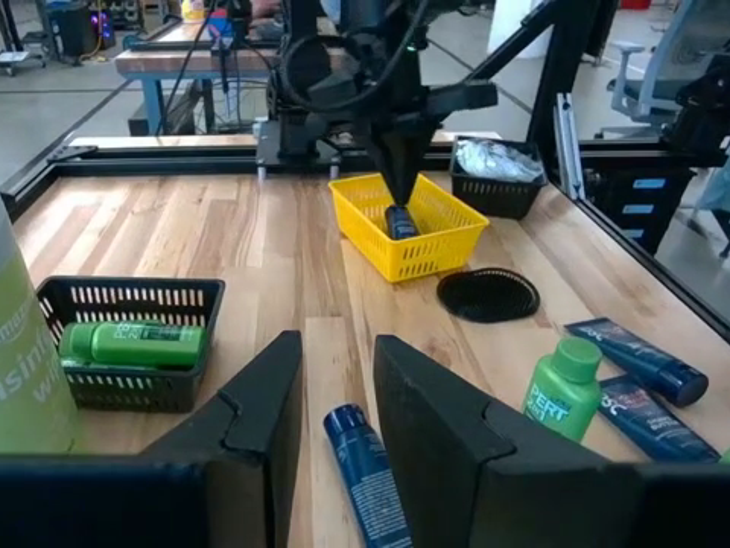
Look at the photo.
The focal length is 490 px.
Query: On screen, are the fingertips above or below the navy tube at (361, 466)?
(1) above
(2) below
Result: 1
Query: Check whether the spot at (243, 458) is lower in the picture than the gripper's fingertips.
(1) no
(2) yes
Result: 2
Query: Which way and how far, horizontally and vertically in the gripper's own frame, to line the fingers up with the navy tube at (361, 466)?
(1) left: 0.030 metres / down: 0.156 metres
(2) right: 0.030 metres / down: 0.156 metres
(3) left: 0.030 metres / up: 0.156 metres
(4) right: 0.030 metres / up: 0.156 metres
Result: 2
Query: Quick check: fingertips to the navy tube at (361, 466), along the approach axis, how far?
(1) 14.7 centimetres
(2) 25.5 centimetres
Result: 1
